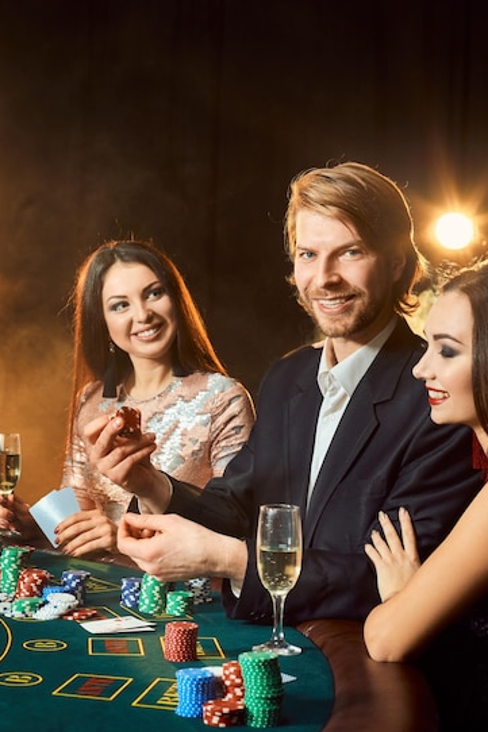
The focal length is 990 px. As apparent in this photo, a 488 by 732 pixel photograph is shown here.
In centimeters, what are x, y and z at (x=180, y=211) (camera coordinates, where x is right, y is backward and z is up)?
(-41, -646, 101)

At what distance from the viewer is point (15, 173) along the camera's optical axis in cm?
630

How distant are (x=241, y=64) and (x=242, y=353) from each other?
6.23ft

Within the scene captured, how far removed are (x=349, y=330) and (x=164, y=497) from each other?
639mm

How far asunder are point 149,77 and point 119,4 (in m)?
0.49

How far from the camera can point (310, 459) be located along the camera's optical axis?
2500mm

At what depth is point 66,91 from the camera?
20.8 ft

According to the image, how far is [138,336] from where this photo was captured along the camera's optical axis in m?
3.69

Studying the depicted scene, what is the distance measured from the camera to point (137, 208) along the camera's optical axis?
6.43 m

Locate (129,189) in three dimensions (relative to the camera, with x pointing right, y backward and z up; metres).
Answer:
(-0.75, -6.44, 1.14)

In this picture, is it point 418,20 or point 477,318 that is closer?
point 477,318

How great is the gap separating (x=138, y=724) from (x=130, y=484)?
42.0 inches

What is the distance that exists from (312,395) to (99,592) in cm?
77

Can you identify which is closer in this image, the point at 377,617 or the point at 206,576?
the point at 377,617

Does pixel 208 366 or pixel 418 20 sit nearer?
pixel 208 366

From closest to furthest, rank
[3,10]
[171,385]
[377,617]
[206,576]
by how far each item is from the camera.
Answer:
[377,617] < [206,576] < [171,385] < [3,10]

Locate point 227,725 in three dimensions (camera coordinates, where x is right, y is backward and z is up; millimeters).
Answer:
(-22, -1342, -493)

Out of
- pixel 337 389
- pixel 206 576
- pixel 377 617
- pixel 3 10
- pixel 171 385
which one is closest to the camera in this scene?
pixel 377 617

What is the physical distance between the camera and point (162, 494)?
2449 millimetres

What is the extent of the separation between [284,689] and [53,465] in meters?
5.08

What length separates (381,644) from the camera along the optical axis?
1.72 m

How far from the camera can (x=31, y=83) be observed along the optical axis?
20.7ft

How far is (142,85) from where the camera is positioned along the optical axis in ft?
21.1
